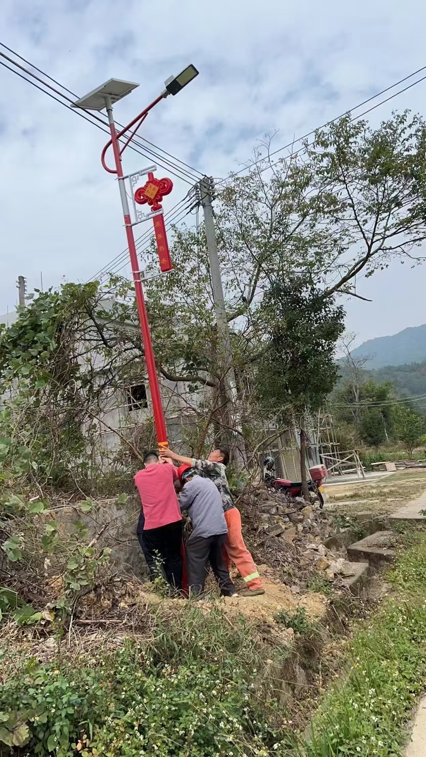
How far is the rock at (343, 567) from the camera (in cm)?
592.2
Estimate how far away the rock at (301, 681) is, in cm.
366.8
